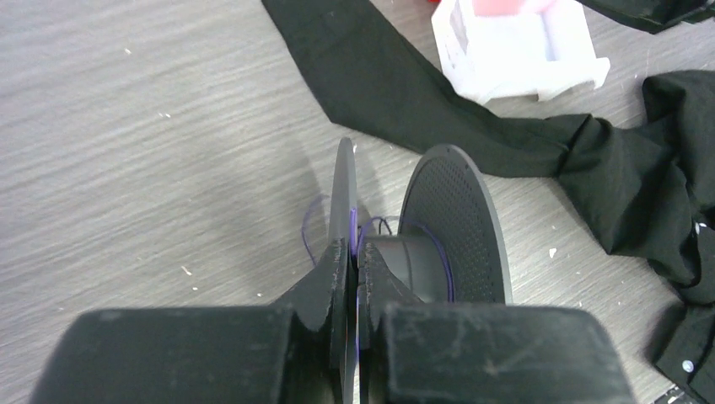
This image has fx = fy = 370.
Operator: Tell me the distance from the viewpoint to the spot at pixel column 174, row 222. (in centimetres)
Robot: Approx. 32.6 cm
Operator: Is it the spot at pixel column 108, row 354 or the spot at pixel column 210, row 21 that's farther from the camera?
Robot: The spot at pixel column 210, row 21
Operator: please estimate depth for the spot at pixel column 197, row 260
(in centimetres)
Robot: Approx. 32.5 cm
Operator: Tell me if the spot at pixel column 363, row 251 is nearer to the camera than 17 cm.
Robot: Yes
Operator: What is the direct line distance between the spot at pixel column 596, row 190 and the spot at pixel column 108, row 354, in centimetres?
Robot: Approx. 42.3 cm
Operator: Checking: how far is the spot at pixel column 88, row 156 from my camera right now, in centimetres?
Robot: Approx. 32.0 cm
Operator: does the camera sit more than 50 cm from the spot at pixel column 596, row 190
Robot: No
